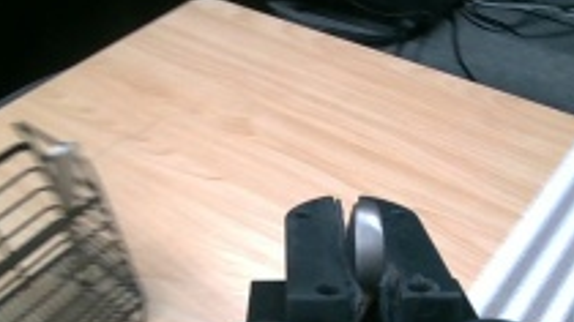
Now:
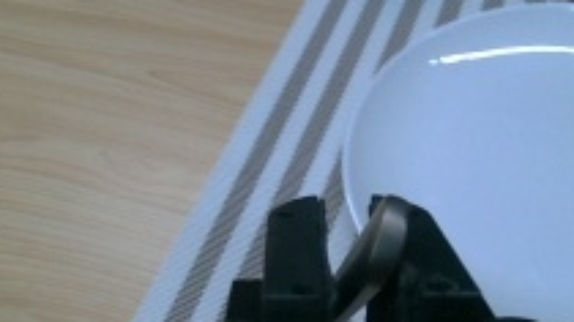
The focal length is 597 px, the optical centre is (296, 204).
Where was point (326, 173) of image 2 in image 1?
out of view
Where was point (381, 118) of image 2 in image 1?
out of view
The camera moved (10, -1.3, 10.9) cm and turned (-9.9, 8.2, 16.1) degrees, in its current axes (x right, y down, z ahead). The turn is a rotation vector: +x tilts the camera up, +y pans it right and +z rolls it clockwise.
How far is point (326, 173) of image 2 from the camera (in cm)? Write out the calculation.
Same point in image 1: out of view, so can't triangulate
Depth ~ 29.5 cm
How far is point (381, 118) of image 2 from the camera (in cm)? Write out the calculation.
Same point in image 1: out of view, so can't triangulate
Depth ~ 29.2 cm
